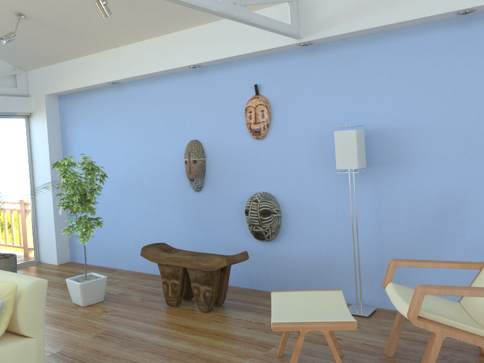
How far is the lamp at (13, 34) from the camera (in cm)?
490.9
